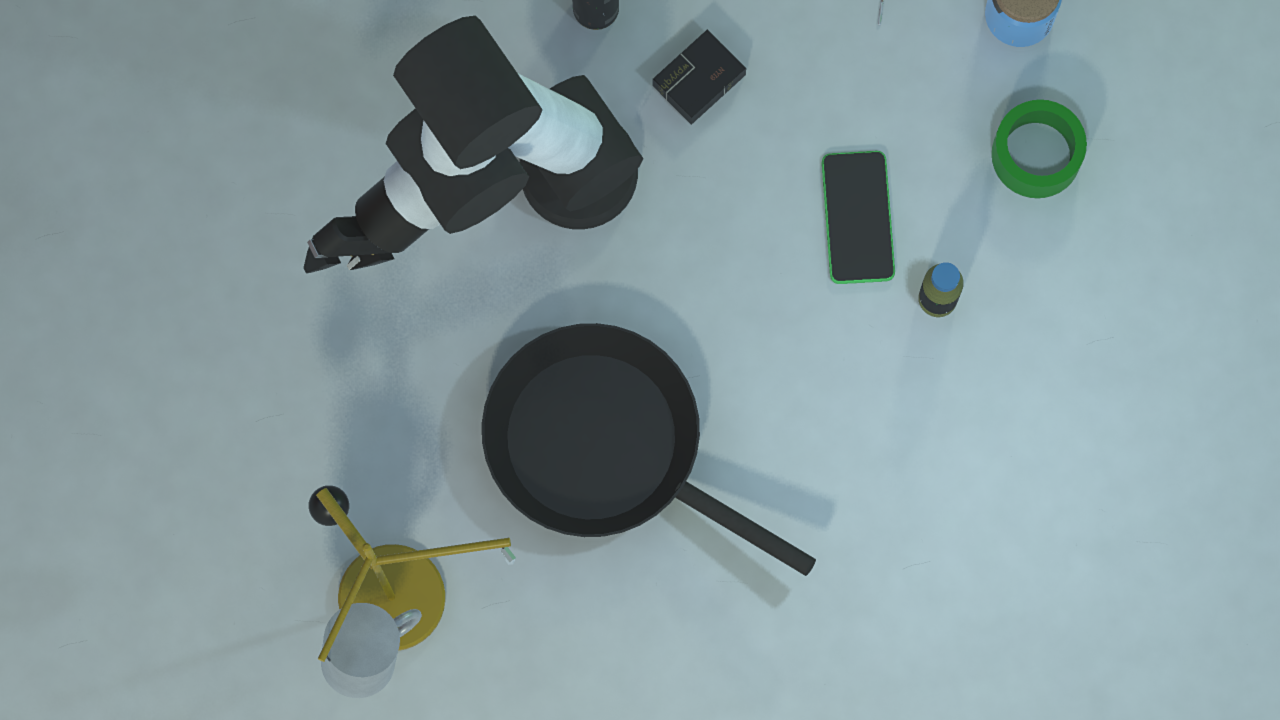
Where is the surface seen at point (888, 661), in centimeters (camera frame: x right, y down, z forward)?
(27.2, 33.0, 359.1)

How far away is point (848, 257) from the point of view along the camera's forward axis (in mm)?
3683

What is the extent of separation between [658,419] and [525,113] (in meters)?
0.581

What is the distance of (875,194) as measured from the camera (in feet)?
12.137

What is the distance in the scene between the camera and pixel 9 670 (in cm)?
359.0

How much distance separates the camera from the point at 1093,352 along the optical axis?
3667mm

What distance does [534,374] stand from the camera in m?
3.655

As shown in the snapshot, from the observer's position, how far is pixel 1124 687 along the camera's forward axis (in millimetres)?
3584

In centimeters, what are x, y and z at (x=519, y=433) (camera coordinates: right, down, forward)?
(-13.4, 8.2, 364.4)

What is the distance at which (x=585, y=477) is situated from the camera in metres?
3.633

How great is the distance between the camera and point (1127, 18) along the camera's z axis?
3.753 m

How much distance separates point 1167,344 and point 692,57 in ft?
2.045

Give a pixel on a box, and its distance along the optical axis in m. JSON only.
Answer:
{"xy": [699, 76], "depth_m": 3.709}

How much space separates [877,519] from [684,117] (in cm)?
50.8

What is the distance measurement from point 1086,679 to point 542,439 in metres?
0.653
